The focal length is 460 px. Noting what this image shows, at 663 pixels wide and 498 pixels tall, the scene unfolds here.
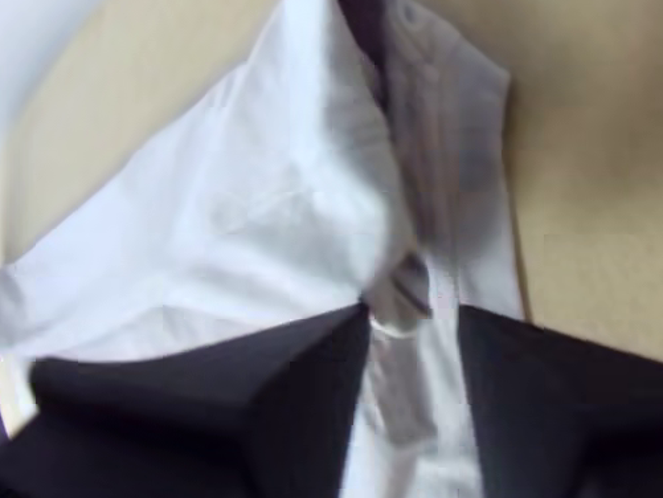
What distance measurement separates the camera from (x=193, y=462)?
0.137 feet

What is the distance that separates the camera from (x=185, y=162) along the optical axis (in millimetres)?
212

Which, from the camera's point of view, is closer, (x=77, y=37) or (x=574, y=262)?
(x=574, y=262)

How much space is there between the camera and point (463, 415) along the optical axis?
0.142m

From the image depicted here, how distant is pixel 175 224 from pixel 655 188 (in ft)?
0.647

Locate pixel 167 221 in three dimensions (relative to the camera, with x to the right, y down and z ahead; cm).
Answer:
(-8.2, -1.2, 21.7)

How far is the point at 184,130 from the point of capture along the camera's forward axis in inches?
8.47

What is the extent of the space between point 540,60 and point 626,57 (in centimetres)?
2.8

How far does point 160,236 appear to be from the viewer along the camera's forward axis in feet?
0.724

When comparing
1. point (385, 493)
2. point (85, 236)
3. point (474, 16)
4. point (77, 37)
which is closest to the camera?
point (474, 16)

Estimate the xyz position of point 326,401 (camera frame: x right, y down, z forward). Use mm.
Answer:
(-2, 28, 79)

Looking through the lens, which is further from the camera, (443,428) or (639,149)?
(443,428)

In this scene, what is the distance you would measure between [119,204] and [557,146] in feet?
0.791

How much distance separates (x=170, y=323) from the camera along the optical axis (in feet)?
0.732

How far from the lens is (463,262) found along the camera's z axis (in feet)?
0.449

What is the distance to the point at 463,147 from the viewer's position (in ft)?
0.432

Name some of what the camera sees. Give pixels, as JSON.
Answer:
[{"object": "t-shirt", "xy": [273, 215]}]

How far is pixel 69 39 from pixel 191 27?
232mm
